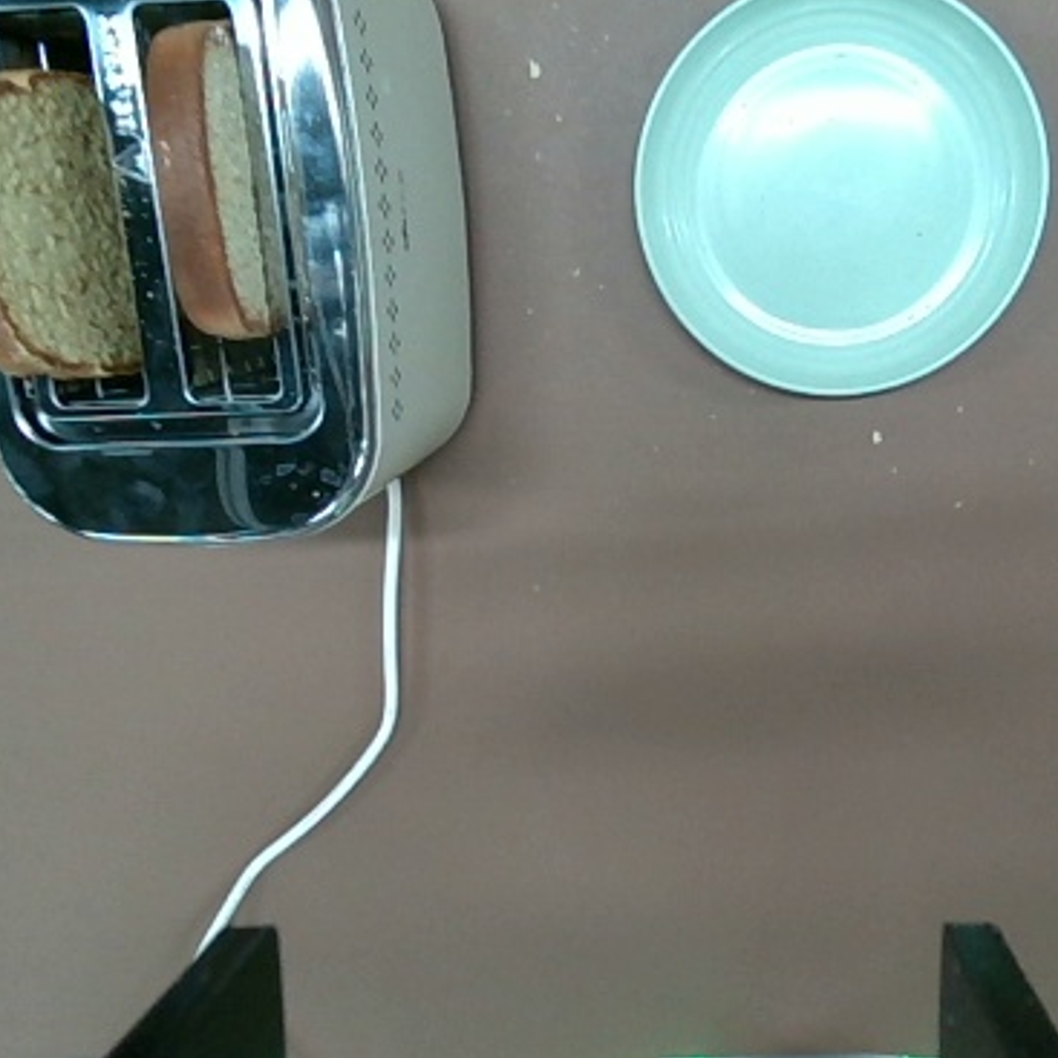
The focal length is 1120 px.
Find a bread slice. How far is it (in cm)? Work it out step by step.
Pixel: (200, 110)
Opposite edges: (181, 27), (235, 337)
Apparent span = √((235 - 181)² + (337 - 27)²) = 315 px
Physical span ≈ 10.1 cm
Depth = focal length × physical span / apparent span = 1120 × 10.1 / 315 = 35.9 cm
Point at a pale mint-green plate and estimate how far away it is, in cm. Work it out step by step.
Pixel: (840, 188)
Opposite edges: (635, 181), (1047, 181)
Apparent span = 1047 - 635 = 412 px
Physical span ≈ 19.8 cm
Depth = focal length × physical span / apparent span = 1120 × 19.8 / 412 = 53.8 cm
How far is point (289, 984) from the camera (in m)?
0.694
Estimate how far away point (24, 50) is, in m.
0.396
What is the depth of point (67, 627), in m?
0.635
